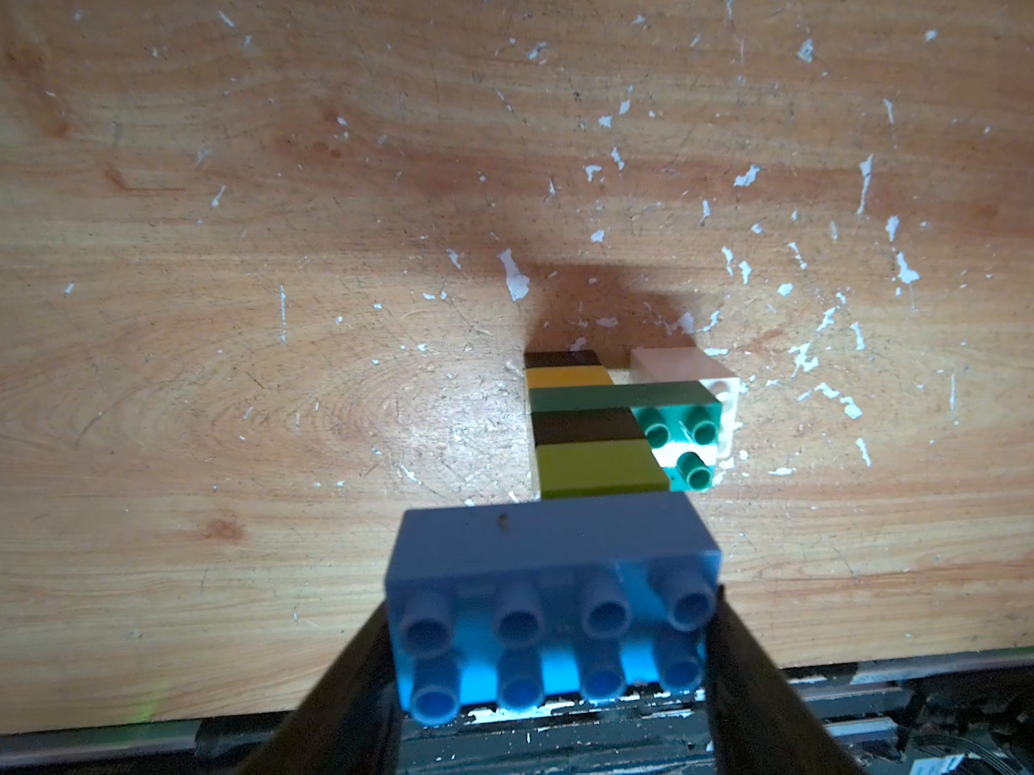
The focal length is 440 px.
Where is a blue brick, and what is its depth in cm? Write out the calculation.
Location: (544, 599)
Endpoints: (389, 619), (714, 595)
Apparent size = √((714 − 389)² + (619 − 595)²) = 326 px
Real size ≈ 5.8 cm
Depth = focal length × real size ÷ apparent size = 440 × 5.8 ÷ 326 = 7.8 cm
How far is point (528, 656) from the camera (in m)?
0.082
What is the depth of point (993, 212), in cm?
19.2
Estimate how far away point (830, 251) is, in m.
0.190
